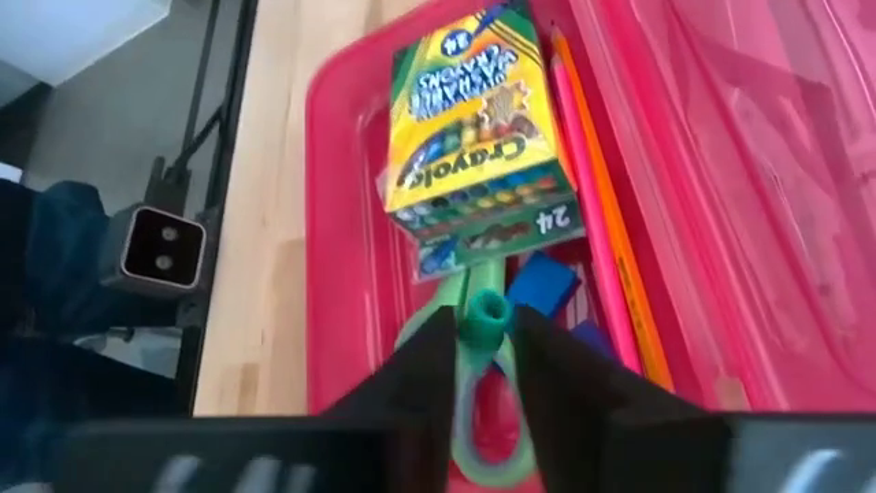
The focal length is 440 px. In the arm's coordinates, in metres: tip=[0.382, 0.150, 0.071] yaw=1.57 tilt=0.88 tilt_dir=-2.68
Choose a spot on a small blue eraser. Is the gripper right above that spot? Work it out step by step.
Small blue eraser: pixel (544, 286)
Where the gripper would land: (565, 359)
Offset right in the image ≈ -0.003 m
Offset up in the image ≈ 0.027 m
Image right, in the arm's axes = (cos(yaw), sin(yaw)) = (cos(1.57), sin(1.57)) = (0.001, 1.000)
Image up, in the arm's axes = (-sin(yaw), cos(yaw)) = (-1.000, 0.001)
Move = offset right * image right + offset up * image up = -0.003 * (0.001, 1.000) + 0.027 * (-1.000, 0.001) = (-0.027, -0.003) m
Target = tip + move = (0.382, 0.150) + (-0.027, -0.003) = (0.355, 0.147) m
Length of the move = sqrt((-0.027)^2 + (-0.003)^2) = 0.027 m
Lined up (within 0.02 m)? 0.027 >= 0.02, so no
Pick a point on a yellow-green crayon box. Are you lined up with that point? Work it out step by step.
Yellow-green crayon box: pixel (471, 130)
Where the gripper would land: (565, 359)
Offset right in the image ≈ -0.018 m
Offset up in the image ≈ 0.086 m
Image right, in the arm's axes = (cos(yaw), sin(yaw)) = (cos(1.57), sin(1.57)) = (0.001, 1.000)
Image up, in the arm's axes = (-sin(yaw), cos(yaw)) = (-1.000, 0.001)
Move = offset right * image right + offset up * image up = -0.018 * (0.001, 1.000) + 0.086 * (-1.000, 0.001) = (-0.086, -0.018) m
Target = tip + move = (0.382, 0.150) + (-0.086, -0.018) = (0.296, 0.132) m
Length of the move = sqrt((-0.086)^2 + (-0.018)^2) = 0.088 m
Lined up (within 0.02 m)? 0.088 >= 0.02, so no
